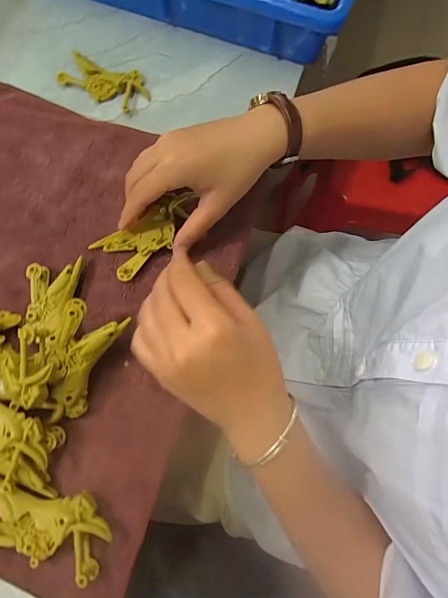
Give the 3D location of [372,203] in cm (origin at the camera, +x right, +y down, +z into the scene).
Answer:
(27.2, -17.8, 69.1)

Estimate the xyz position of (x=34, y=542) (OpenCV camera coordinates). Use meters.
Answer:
(-0.135, 0.172, 0.237)

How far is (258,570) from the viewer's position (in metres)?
0.48

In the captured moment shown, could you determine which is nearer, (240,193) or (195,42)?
(240,193)

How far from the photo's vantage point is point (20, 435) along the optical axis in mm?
239

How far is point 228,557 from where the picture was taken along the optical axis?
481 millimetres

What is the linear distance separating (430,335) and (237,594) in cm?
42.8

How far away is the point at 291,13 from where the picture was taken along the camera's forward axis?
334 millimetres

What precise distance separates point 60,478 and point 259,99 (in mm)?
335

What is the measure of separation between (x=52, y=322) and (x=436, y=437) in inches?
10.56

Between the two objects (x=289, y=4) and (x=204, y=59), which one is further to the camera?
(x=204, y=59)

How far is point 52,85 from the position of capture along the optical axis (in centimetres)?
37.0

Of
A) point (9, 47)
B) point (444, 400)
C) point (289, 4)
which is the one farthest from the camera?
point (9, 47)

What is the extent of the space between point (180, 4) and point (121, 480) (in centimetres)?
45.5

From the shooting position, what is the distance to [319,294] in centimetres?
40.5

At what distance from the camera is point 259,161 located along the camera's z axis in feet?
0.90

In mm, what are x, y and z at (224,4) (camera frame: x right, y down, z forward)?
(-1, -286, 347)

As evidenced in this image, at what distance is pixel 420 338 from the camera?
225 mm

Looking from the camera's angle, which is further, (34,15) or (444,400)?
(34,15)

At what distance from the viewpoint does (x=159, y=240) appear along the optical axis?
1.016 ft

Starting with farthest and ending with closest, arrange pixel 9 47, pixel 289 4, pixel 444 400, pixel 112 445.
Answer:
pixel 9 47, pixel 289 4, pixel 112 445, pixel 444 400

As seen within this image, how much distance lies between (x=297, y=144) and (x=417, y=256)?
12.0cm

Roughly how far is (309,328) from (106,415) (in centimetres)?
22.6
